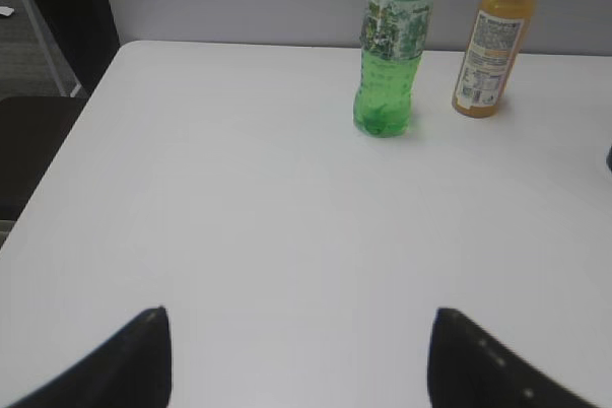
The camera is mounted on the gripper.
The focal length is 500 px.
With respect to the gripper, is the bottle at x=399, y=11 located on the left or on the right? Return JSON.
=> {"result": "right"}
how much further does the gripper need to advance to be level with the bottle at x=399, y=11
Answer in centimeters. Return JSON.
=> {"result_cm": 39.7}
